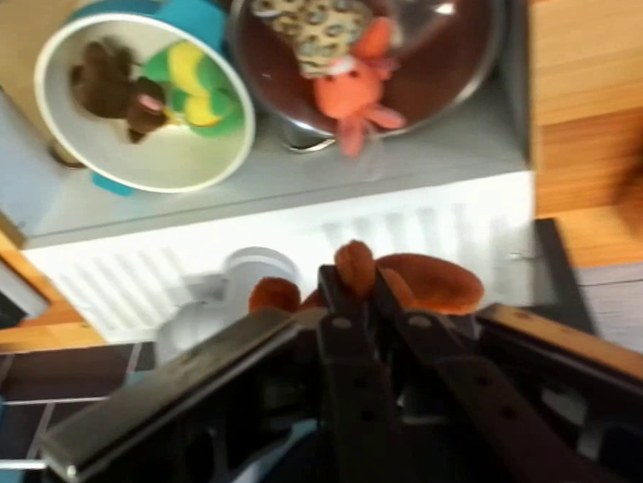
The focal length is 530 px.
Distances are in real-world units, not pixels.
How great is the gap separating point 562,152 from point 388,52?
0.11 meters

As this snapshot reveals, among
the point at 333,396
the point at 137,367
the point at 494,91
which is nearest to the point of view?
the point at 333,396

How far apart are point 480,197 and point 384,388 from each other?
21.7 centimetres

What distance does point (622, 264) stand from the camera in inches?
12.46

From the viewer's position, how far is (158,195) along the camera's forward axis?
1.158 ft

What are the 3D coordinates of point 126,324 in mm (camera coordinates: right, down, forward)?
(-154, 66, 403)

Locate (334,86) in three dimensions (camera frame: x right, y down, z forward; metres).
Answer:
(0.007, -0.087, 0.300)

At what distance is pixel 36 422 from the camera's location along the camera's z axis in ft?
1.30

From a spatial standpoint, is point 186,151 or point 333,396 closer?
point 333,396

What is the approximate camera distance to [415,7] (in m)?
0.30

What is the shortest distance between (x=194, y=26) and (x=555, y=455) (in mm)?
243

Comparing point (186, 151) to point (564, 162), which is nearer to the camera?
point (564, 162)

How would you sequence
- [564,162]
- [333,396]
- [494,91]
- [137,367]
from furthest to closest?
1. [137,367]
2. [494,91]
3. [564,162]
4. [333,396]

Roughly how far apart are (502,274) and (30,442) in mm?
362

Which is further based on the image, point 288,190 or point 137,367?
point 137,367

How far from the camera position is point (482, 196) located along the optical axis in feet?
0.96

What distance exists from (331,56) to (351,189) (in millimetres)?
73

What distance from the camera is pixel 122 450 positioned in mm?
82

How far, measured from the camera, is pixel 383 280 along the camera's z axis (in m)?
0.15

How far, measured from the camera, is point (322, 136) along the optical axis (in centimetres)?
31.1

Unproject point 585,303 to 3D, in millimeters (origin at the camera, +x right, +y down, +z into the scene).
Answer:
(129, 31, 275)

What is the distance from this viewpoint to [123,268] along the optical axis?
13.93 inches

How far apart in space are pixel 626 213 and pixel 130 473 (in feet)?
0.89
